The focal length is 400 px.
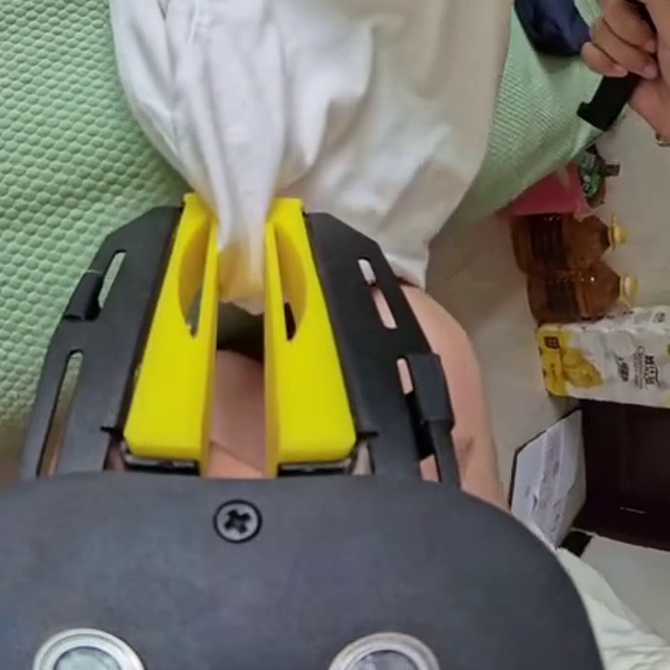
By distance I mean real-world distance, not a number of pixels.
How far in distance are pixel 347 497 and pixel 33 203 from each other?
0.732ft

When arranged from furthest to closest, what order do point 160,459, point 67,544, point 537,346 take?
point 537,346 > point 160,459 > point 67,544

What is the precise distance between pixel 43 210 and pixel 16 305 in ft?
0.194

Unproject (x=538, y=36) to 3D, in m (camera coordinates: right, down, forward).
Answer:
(0.327, -0.394, 0.439)

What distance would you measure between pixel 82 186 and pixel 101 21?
0.375 ft

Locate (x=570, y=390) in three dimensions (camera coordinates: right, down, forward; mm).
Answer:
(913, 258, 1469)

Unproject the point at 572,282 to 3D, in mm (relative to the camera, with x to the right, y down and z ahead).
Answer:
(823, -128, 1274)

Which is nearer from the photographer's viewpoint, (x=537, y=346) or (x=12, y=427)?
(x=12, y=427)

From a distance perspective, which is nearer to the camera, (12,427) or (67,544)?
(67,544)

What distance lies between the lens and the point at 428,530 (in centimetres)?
5.9

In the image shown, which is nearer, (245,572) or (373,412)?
(245,572)

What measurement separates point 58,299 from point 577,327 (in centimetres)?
152.7

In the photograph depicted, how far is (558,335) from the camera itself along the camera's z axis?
1.404m

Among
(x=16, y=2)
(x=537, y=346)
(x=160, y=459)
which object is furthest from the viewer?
(x=537, y=346)

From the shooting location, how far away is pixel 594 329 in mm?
1276

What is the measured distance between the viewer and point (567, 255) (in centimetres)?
123.5

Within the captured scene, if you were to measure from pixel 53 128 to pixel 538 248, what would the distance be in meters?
1.437

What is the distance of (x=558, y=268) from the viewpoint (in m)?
1.285

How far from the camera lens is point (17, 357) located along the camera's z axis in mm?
190

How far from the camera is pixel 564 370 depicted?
1.447m

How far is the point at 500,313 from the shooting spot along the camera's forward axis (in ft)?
4.257

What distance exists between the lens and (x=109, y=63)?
0.176 metres

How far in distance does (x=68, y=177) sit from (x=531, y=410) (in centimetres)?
163.4
